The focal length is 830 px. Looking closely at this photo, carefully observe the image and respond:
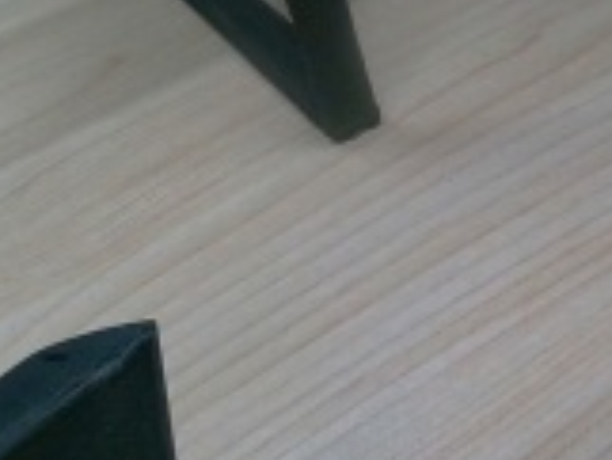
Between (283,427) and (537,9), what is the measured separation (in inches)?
5.52

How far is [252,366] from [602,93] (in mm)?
102

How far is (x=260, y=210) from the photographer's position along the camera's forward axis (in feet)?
0.64

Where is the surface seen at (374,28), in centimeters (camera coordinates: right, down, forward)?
(2.0, -5.7, 24.1)

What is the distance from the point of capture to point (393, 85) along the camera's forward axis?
0.711ft

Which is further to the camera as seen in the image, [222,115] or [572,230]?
[222,115]

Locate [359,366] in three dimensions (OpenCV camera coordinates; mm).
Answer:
(10, 25, 150)

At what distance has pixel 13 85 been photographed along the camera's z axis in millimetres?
277

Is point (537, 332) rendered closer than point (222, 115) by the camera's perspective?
Yes

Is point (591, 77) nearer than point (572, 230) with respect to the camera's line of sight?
No

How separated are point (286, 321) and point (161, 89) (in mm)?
107

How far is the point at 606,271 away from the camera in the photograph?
0.15 m

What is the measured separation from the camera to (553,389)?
132mm

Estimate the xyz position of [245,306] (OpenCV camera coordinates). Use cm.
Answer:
(-1.1, 1.6, 17.2)

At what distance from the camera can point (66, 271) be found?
0.20m

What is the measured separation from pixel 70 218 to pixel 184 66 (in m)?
0.06

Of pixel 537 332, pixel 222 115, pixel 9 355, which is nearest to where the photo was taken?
pixel 537 332

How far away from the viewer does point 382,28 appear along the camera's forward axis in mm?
240

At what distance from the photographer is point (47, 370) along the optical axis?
8.4cm

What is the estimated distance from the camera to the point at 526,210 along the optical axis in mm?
166

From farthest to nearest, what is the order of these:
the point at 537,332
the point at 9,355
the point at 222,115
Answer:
the point at 222,115, the point at 9,355, the point at 537,332

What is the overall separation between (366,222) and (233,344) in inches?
1.52

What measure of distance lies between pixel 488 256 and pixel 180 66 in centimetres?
12.9
